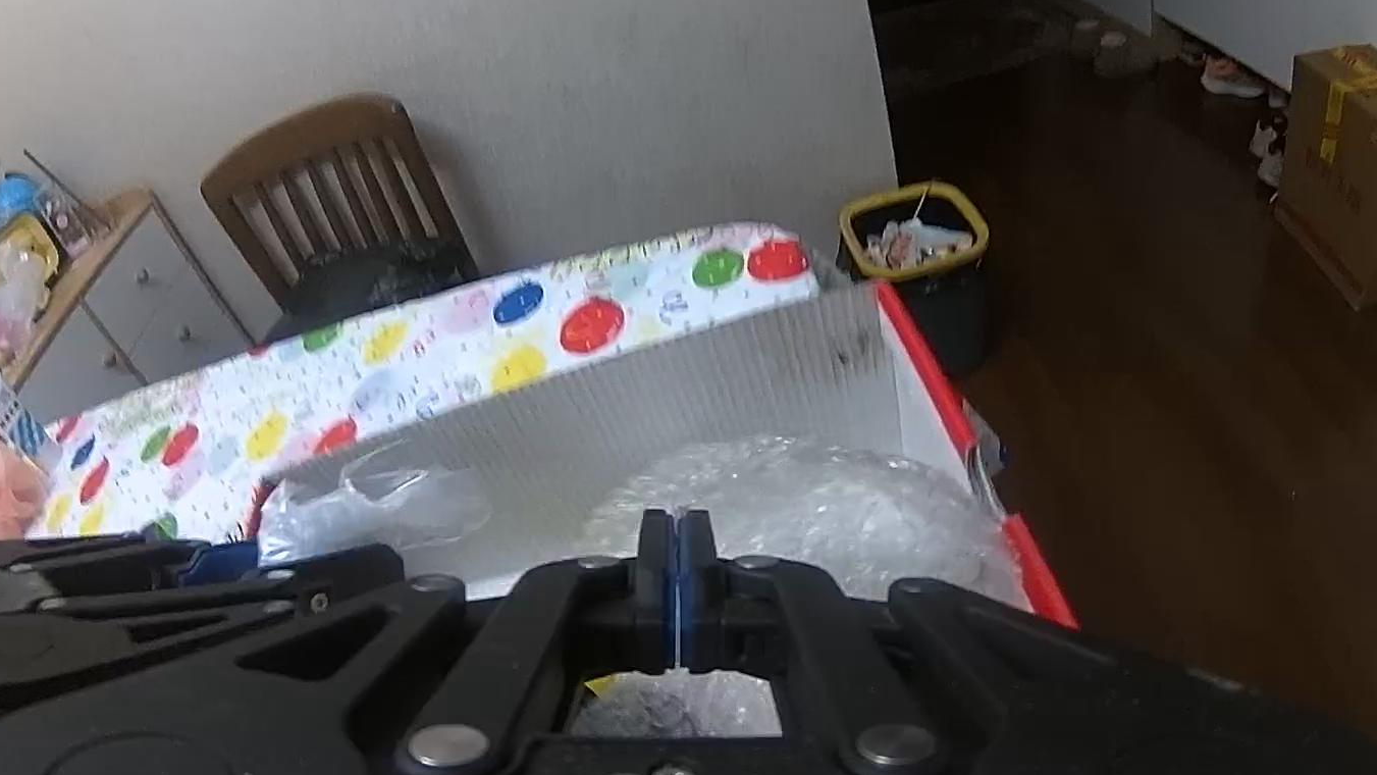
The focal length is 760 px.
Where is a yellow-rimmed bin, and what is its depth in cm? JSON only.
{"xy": [944, 292], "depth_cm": 121.2}
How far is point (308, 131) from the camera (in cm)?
109.4
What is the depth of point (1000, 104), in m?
2.01
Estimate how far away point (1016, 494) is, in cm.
111.0
